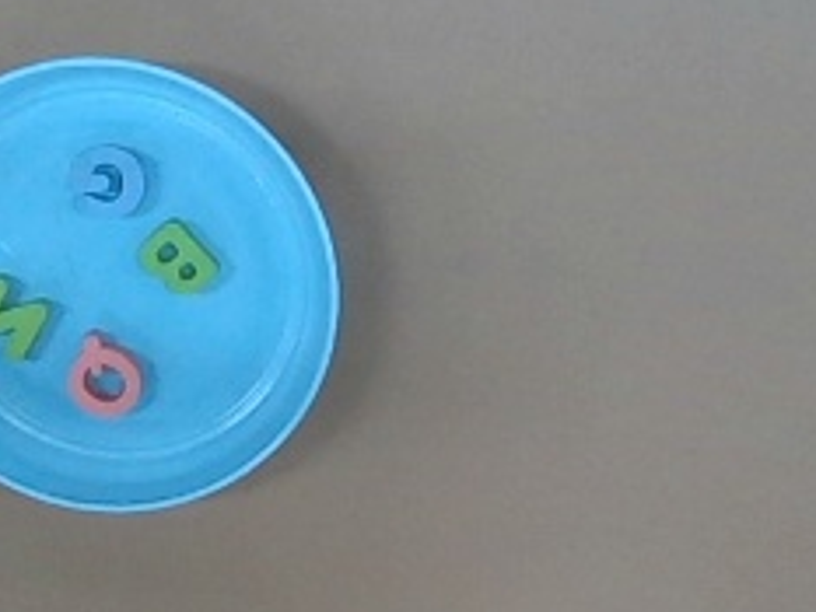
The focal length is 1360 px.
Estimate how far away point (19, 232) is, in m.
0.59
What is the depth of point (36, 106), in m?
0.57
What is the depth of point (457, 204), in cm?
58.3
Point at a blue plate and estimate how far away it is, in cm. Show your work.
Position in the image: (103, 250)
Edges: (106, 61), (106, 508)
Size in pixels = 508 - 61 = 447 px
Real size ~ 19.6 cm
Distance = focal length * real size / size in pixels = 1360 * 19.6 / 447 = 59.6 cm
